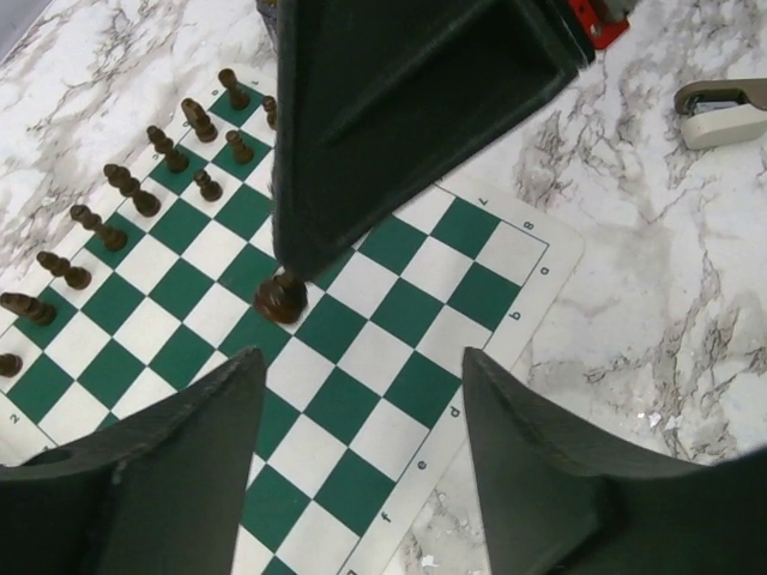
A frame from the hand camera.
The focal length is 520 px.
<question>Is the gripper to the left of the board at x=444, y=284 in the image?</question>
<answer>yep</answer>
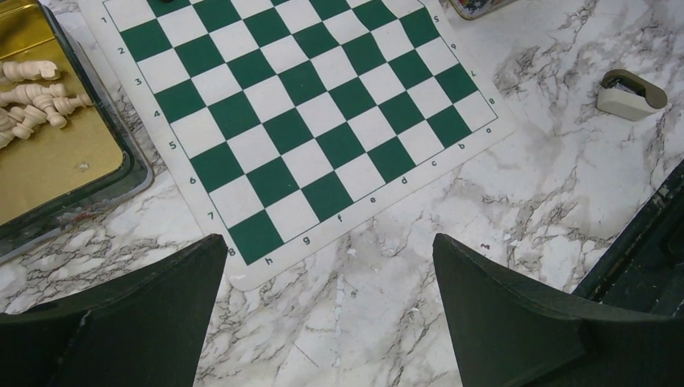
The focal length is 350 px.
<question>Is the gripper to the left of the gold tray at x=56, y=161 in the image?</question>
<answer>nope</answer>
